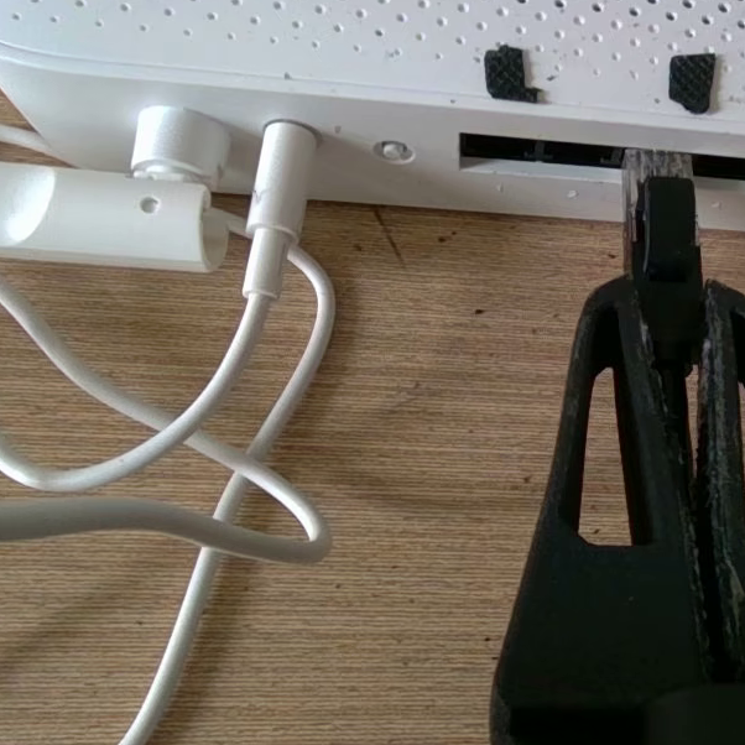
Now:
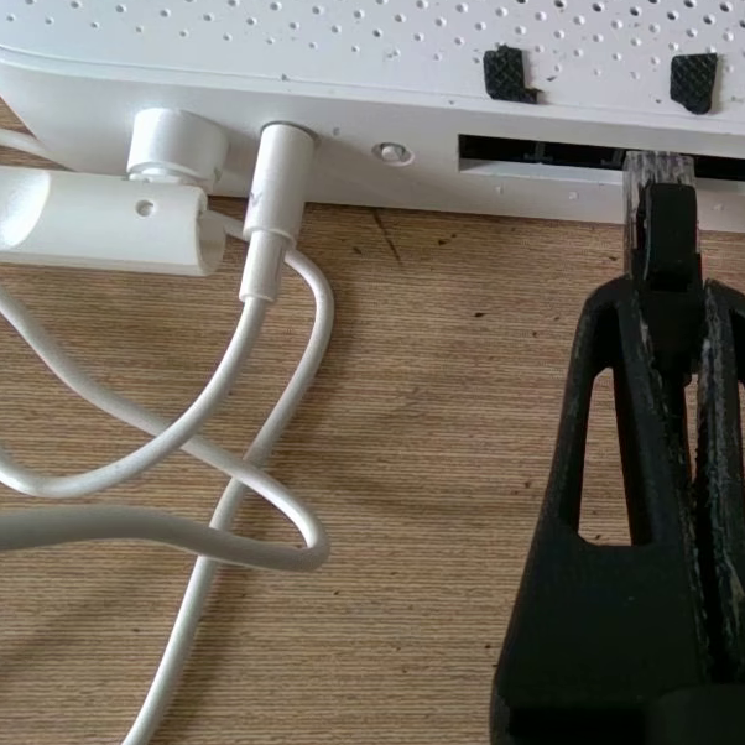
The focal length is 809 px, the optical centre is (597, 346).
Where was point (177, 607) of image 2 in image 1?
[180, 599]
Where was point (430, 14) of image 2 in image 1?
[431, 13]
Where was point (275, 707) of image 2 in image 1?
[277, 698]
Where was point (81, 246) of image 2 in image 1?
[85, 243]
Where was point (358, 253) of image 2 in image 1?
[359, 250]
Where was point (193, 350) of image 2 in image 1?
[196, 346]
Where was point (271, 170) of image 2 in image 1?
[274, 167]
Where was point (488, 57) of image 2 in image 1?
[489, 56]
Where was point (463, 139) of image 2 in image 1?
[464, 137]
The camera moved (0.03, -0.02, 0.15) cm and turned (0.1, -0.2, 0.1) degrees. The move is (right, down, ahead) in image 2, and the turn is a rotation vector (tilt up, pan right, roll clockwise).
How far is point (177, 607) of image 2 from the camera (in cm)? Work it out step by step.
Match in image 1: (180, 599)
Lens distortion: small
Without the rotation = (180, 599) rotated by (-0.1, 0.2, -0.1) degrees = (184, 601)
Parallax in x = 184 - 177 = 7 px, too small to triangulate
Depth by eye ≈ 12.3 cm
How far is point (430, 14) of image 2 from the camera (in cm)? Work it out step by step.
Match in image 1: (431, 13)
Lens distortion: small
Without the rotation = (431, 13) rotated by (-0.1, 0.2, -0.1) degrees = (433, 15)
Parallax in x = 433 - 430 = 3 px, too small to triangulate
Depth by eye ≈ 12.4 cm
